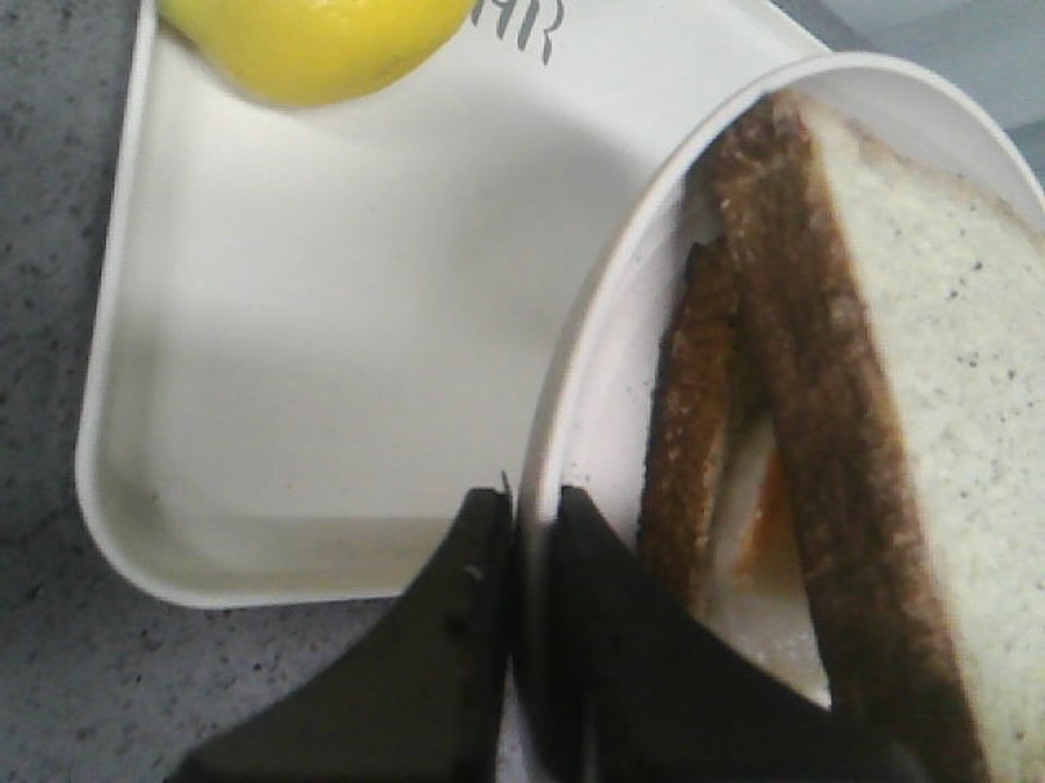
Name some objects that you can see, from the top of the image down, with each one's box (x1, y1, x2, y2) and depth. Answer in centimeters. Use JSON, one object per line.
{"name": "yellow lemon", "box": [160, 0, 475, 106], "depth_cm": 17.8}
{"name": "white tray", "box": [77, 0, 823, 607], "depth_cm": 22.2}
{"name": "bread slice", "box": [714, 91, 1045, 783], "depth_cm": 13.7}
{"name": "bread slice", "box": [638, 241, 828, 703], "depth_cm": 14.6}

